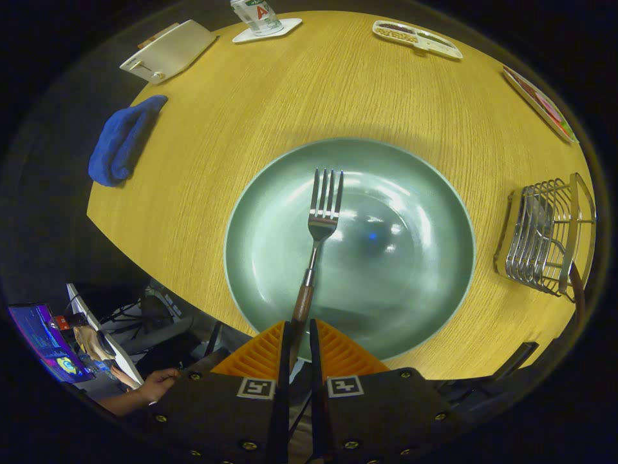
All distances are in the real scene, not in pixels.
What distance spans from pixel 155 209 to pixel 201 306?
170 millimetres

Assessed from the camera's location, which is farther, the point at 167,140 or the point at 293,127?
the point at 167,140

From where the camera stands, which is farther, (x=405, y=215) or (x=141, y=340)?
(x=141, y=340)

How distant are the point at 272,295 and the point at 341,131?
0.192 meters

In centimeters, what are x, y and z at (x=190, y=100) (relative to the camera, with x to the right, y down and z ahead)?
(-19.4, -25.8, 24.4)

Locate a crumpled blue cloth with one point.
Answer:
[121, 142]

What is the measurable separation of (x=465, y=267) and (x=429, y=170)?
9.1cm

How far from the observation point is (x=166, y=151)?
24.5 centimetres

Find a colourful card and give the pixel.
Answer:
[542, 103]

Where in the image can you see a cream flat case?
[167, 50]

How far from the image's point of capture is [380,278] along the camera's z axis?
0.166m

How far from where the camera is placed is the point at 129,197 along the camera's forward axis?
10.54 inches

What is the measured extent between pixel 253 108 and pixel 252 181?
0.135m

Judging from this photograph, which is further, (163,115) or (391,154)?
(163,115)

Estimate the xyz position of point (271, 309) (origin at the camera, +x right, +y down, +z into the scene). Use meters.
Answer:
(-0.034, 0.082, 0.180)

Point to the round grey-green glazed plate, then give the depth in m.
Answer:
(432, 296), 0.150 m

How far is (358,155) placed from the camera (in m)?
0.163

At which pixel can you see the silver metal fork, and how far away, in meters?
(317, 239), 0.176 meters

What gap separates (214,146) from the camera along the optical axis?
0.718 ft

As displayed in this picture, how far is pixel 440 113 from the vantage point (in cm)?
15.8

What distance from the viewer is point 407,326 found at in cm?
15.2

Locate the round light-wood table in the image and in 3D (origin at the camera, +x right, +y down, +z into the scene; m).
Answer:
[245,116], at (-0.075, -0.162, 0.211)

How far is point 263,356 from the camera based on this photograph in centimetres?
9.2
